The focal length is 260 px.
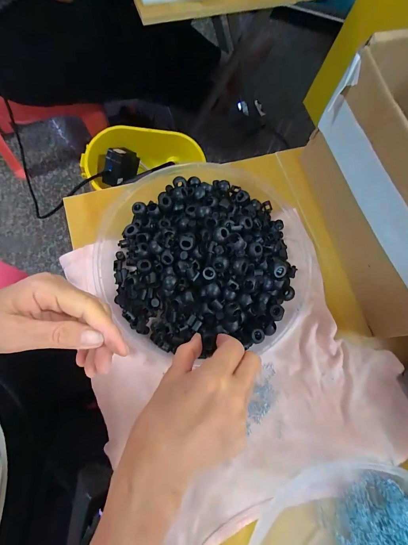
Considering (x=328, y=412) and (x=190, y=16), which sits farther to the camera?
(x=190, y=16)

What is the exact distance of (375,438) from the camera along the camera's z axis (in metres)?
0.276

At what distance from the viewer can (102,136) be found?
1.742 ft

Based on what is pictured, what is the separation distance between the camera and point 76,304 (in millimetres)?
199

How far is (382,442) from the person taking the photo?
10.81 inches

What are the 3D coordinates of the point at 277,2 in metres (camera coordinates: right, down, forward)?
(0.139, -0.505, 0.490)

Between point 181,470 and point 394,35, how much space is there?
415 millimetres

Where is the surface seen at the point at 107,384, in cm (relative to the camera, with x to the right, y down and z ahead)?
(-10.2, 11.9, 27.7)

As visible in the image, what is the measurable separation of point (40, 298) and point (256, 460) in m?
0.255

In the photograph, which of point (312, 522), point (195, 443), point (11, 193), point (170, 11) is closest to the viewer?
point (195, 443)

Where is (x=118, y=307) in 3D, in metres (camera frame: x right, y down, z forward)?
(-0.091, 0.038, 0.279)

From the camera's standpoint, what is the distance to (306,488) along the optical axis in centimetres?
26.3

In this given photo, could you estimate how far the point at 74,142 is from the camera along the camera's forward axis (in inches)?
37.63

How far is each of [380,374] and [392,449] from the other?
0.239 ft

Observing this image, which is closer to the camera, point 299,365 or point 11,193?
point 299,365

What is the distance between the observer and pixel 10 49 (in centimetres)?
47.7

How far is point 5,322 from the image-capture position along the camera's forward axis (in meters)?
0.185

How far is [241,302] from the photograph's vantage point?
0.275 m

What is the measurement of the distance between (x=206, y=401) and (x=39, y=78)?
69.9 centimetres

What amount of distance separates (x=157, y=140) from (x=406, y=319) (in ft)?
1.772

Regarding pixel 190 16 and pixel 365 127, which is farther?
pixel 190 16

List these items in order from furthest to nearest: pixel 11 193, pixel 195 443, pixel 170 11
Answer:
pixel 11 193 → pixel 170 11 → pixel 195 443

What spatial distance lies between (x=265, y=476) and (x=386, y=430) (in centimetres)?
13.9
